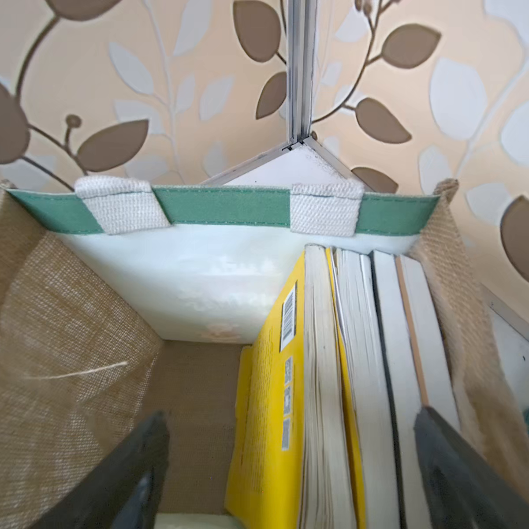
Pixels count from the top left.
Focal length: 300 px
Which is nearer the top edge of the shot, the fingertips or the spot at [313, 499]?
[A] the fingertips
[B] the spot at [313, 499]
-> A
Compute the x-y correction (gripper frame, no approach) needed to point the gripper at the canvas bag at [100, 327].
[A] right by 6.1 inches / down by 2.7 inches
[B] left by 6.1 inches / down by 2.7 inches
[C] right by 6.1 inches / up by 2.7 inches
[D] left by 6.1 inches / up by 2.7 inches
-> B
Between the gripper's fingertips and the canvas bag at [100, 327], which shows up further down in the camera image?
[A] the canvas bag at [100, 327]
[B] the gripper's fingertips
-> B
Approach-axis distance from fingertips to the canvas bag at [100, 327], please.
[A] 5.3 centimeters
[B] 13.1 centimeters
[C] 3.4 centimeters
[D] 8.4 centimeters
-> B
